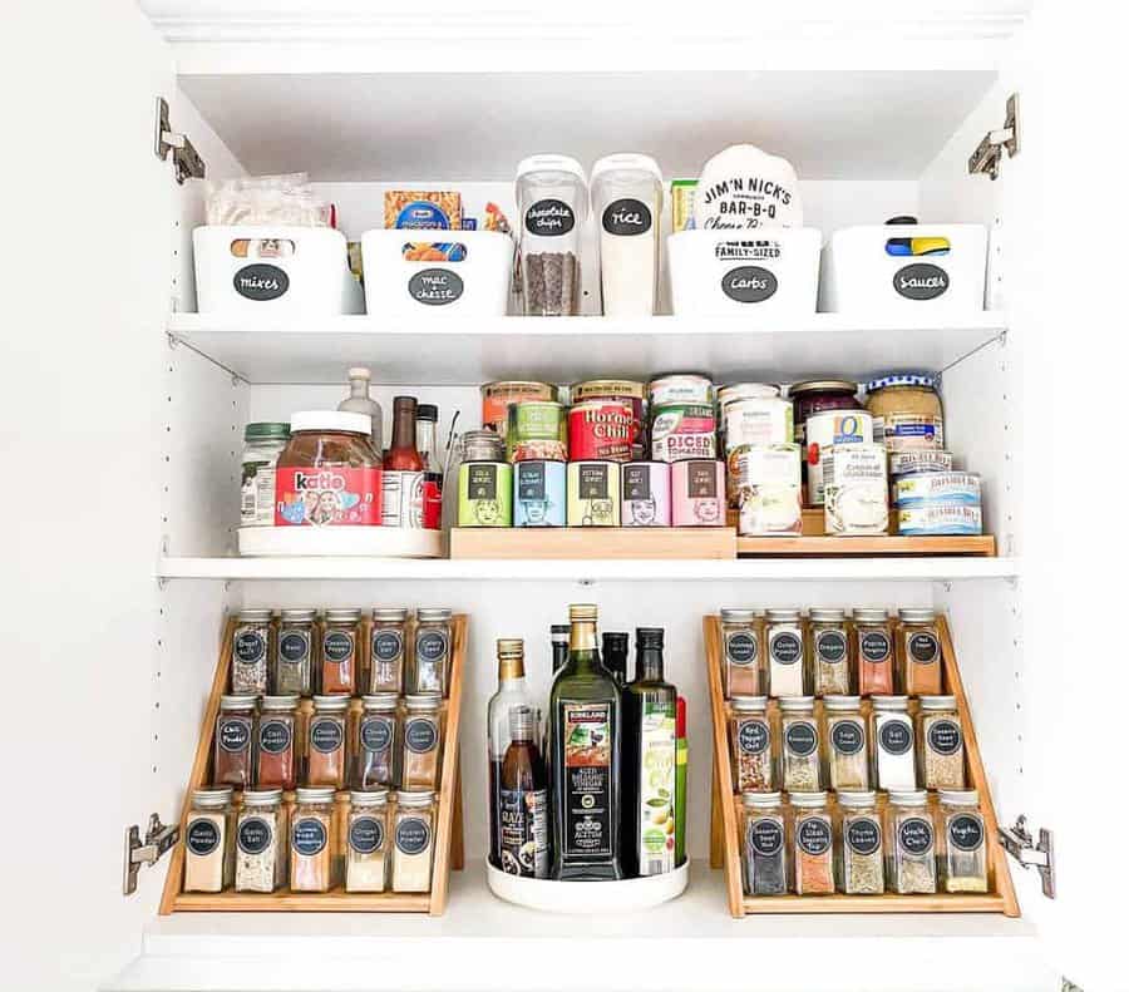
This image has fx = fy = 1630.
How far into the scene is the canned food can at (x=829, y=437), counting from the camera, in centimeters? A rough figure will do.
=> About 179cm
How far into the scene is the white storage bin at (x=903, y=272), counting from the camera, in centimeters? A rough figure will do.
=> About 175cm
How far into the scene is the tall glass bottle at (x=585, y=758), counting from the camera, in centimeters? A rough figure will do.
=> About 175cm
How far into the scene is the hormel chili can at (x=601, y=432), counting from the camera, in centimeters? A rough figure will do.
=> About 178cm
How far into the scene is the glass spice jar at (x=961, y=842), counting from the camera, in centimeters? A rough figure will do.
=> About 174cm
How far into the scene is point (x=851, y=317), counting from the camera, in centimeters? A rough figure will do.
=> About 173cm
